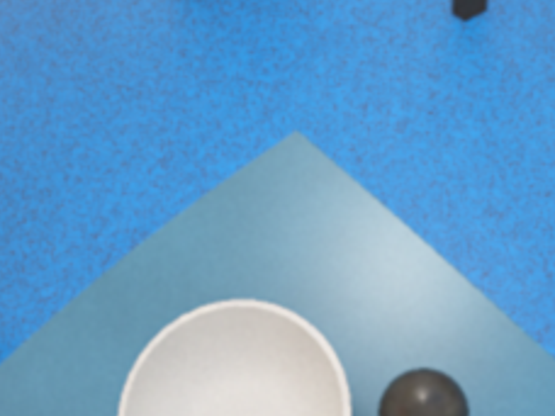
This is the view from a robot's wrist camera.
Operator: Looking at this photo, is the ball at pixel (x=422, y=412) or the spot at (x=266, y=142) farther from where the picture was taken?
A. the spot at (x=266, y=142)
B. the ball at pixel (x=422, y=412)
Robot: A. the spot at (x=266, y=142)
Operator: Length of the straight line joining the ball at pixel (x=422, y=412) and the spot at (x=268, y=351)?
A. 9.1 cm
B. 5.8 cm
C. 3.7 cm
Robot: A. 9.1 cm
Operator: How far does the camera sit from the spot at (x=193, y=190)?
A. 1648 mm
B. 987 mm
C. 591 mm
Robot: A. 1648 mm
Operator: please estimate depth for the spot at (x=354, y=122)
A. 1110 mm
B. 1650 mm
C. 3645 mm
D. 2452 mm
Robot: B. 1650 mm
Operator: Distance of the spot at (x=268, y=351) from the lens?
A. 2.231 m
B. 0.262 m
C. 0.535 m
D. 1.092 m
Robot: B. 0.262 m
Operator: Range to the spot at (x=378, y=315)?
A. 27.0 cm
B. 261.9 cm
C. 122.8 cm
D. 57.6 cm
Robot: A. 27.0 cm
